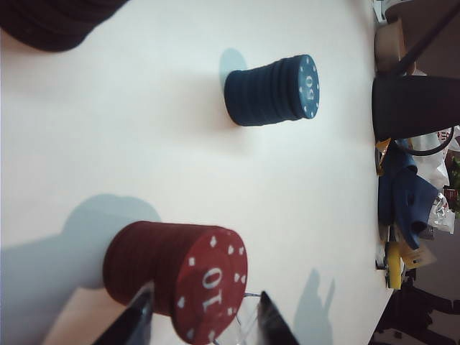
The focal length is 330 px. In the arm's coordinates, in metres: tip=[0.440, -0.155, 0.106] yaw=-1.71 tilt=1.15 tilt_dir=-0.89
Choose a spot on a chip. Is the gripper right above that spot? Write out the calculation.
Chip: pixel (210, 282)
Spot straight below the gripper: (173, 299)
Gap right in the image ≈ 0.019 m
Gap up in the image ≈ 0.004 m
Image right, in the arm's axes = (cos(yaw), sin(yaw)) = (cos(-1.71), sin(-1.71)) = (-0.139, -0.990)
Image up, in the arm's axes = (-sin(yaw), cos(yaw)) = (0.990, -0.139)
Move = gap right · image right + gap up · image up = 0.019 · (-0.139, -0.990) + 0.004 · (0.990, -0.139) = (0.001, -0.019) m
Goal = tip + move = (0.440, -0.155) + (0.001, -0.019) = (0.441, -0.174) m
Distance to move = √(0.001² + (-0.019)²) = 0.019 m
Lined up (within 0.02 m)? 0.019 < 0.02, so yes
